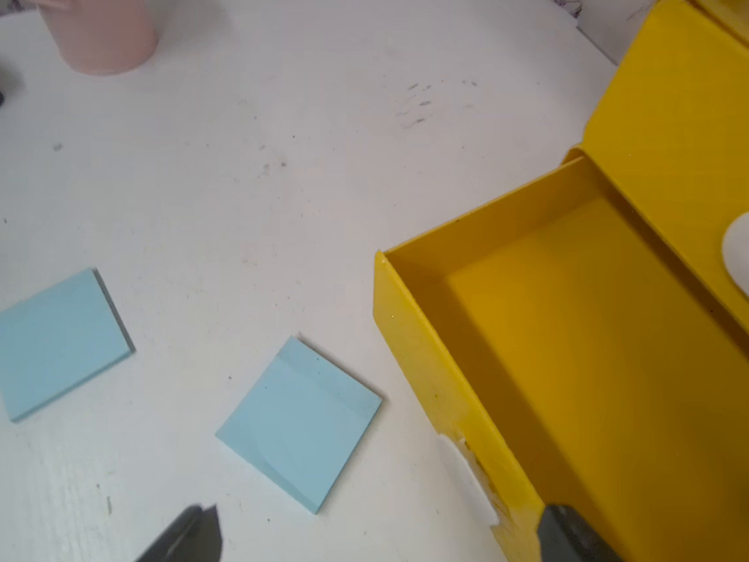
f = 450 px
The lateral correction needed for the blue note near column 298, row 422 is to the left.
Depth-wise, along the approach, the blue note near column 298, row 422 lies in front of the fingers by 156mm.
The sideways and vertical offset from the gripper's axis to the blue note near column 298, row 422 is 48mm to the left and 121mm down.
